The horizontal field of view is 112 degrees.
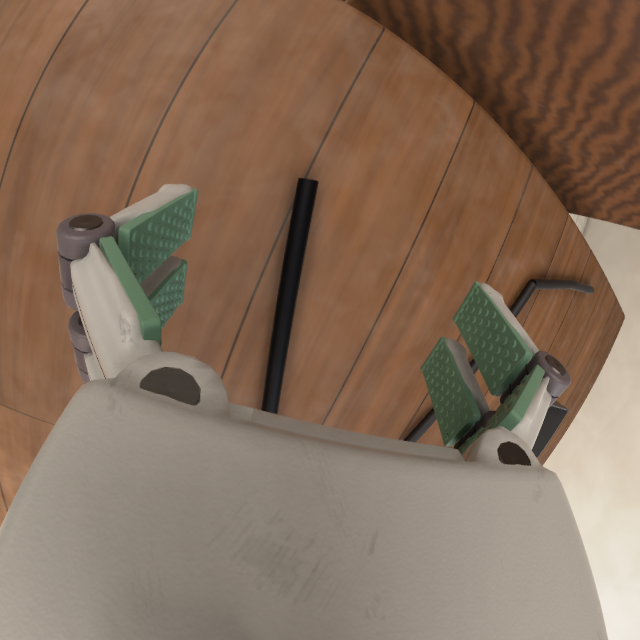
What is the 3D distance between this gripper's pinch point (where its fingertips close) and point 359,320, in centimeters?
20.5

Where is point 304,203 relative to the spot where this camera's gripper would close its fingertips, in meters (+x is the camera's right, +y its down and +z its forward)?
(-0.015, -0.081, 0.123)

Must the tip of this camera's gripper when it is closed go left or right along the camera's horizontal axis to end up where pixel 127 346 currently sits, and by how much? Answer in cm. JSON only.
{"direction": "left", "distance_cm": 3.4}

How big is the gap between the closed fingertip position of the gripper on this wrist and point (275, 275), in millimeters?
163

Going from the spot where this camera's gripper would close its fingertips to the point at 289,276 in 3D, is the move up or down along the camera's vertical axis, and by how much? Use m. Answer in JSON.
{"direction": "up", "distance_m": 0.024}

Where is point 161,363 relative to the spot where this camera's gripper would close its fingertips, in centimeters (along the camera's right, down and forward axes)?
(-2.4, 1.8, -8.7)

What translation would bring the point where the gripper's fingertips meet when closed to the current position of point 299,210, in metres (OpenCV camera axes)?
(-0.019, -0.076, 0.125)

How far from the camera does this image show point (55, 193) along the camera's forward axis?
19.1 cm

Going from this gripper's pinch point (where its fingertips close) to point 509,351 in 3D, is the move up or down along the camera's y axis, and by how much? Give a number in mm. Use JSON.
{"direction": "down", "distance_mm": 23}

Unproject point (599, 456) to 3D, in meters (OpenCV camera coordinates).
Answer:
(1.542, 0.753, 1.226)

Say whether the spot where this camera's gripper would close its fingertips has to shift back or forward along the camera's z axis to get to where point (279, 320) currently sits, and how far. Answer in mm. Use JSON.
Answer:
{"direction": "forward", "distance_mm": 155}

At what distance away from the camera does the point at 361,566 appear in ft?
0.085

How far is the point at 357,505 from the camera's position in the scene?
0.104 feet

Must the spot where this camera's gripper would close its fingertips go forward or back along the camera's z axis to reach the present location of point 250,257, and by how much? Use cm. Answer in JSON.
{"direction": "forward", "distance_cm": 14.2}

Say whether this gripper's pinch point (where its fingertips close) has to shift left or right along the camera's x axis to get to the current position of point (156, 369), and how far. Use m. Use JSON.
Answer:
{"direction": "left", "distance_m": 0.024}

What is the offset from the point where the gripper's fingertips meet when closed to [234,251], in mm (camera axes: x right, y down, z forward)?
(-74, -45, 135)

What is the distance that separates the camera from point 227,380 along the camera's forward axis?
30.5 centimetres

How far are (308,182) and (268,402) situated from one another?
0.205 metres
